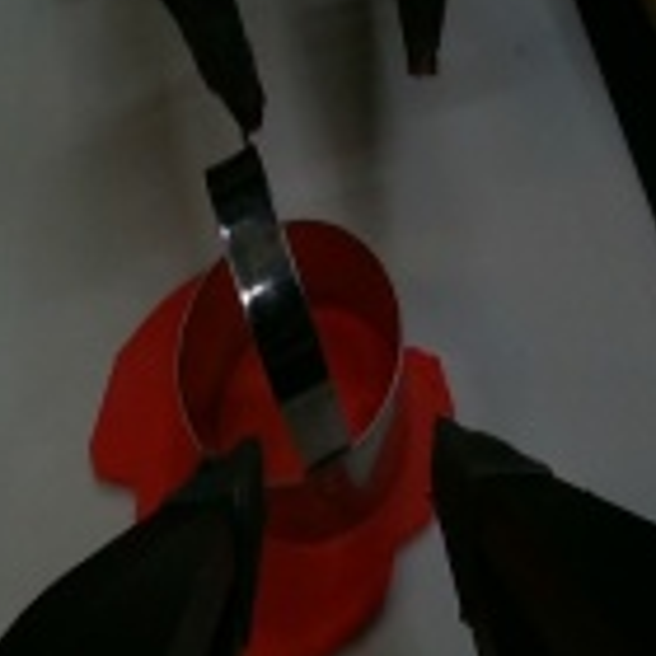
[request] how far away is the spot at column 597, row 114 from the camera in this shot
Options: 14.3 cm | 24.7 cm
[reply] 24.7 cm
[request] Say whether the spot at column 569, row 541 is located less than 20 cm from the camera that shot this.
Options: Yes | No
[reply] Yes
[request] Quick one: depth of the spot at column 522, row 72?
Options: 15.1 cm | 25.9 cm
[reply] 25.9 cm
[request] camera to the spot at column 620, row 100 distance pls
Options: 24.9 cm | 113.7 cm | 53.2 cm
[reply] 24.9 cm
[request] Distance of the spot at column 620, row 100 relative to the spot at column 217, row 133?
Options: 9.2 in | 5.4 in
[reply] 5.4 in
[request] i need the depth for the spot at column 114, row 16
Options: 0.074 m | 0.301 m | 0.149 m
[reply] 0.301 m
